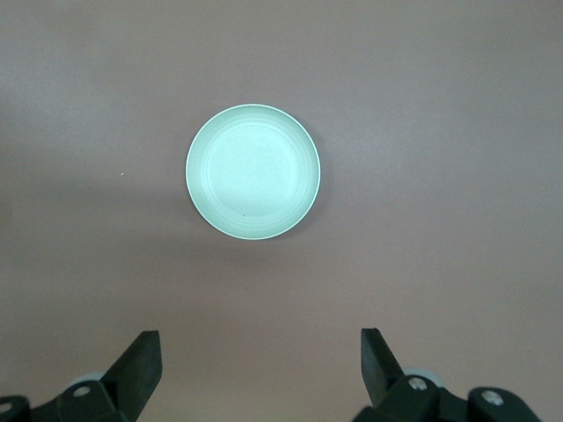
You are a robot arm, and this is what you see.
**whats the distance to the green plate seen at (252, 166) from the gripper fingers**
Roughly 0.446 m.

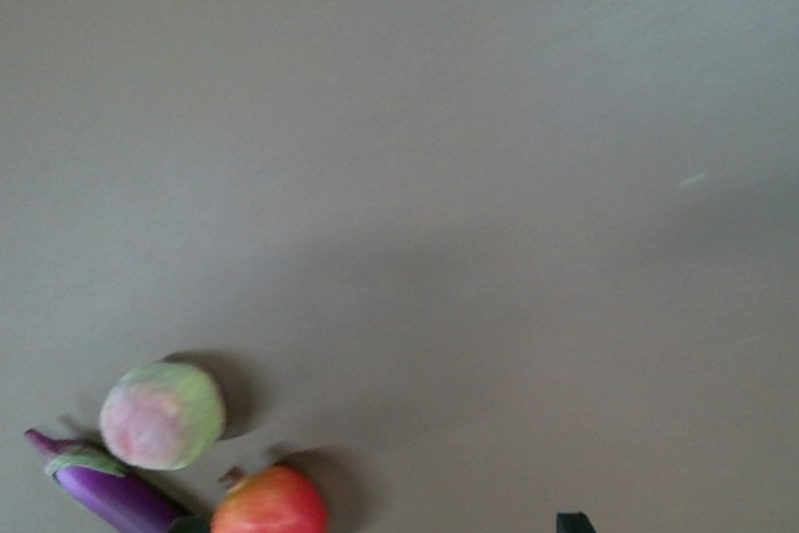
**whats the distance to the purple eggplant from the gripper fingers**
Roughly 0.361 m.

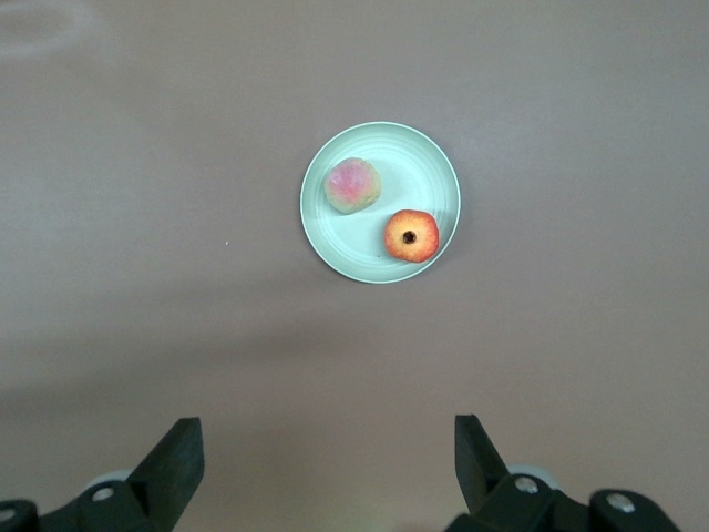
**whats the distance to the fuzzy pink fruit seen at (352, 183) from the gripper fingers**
Roughly 0.429 m.

